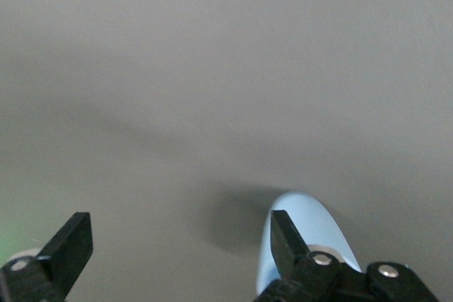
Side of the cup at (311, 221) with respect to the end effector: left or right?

Right, that's it.

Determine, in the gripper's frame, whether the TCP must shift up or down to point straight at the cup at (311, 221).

It's down.

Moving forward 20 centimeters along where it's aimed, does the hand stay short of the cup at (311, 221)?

no

